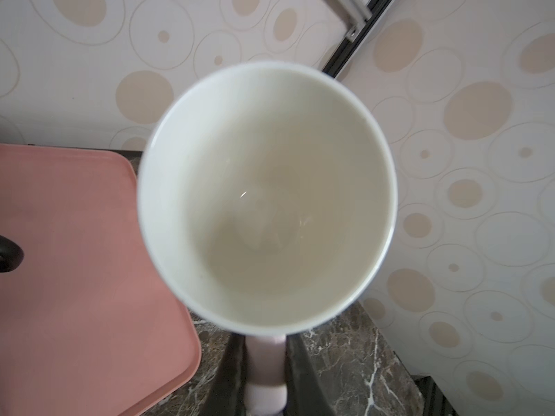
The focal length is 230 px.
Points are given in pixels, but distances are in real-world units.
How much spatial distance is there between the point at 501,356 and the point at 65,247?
0.825 meters

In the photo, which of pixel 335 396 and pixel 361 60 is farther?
pixel 361 60

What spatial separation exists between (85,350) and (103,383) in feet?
0.128

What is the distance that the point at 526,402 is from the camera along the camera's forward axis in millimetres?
508

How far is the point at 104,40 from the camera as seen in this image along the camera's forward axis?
1.080ft

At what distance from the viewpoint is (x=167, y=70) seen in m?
0.414

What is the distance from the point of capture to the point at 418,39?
1.773ft

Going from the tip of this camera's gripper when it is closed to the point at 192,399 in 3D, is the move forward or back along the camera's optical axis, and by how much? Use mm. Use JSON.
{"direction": "forward", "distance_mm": 189}

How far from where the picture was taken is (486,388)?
21.43 inches

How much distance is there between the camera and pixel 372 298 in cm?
67.3

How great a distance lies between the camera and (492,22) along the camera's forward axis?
47.1 centimetres

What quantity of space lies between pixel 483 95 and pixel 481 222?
240 millimetres

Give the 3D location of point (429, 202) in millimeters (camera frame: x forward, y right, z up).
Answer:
(567, 353, 11)

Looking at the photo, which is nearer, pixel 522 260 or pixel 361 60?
pixel 522 260

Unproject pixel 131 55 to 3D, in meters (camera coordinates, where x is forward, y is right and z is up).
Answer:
(0.363, -0.238, 0.232)

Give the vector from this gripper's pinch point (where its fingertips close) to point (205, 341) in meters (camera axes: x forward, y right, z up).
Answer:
(0.237, -0.098, -0.130)

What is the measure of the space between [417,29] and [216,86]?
0.664 meters

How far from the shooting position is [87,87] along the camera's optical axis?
36.0 cm

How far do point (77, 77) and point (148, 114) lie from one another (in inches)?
4.88

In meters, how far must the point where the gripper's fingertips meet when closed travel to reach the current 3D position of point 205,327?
0.294

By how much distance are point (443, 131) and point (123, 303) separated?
0.673 metres

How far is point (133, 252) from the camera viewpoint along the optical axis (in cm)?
33.9

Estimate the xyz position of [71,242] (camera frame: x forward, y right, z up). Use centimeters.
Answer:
(29.8, -27.8, -4.3)

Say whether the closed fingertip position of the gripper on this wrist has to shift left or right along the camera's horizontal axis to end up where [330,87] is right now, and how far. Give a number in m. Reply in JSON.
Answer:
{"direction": "right", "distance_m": 0.024}

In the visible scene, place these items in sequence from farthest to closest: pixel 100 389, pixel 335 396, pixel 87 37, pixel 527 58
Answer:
1. pixel 527 58
2. pixel 335 396
3. pixel 87 37
4. pixel 100 389

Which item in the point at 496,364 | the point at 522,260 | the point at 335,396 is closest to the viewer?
the point at 335,396

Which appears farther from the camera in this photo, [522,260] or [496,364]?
[496,364]
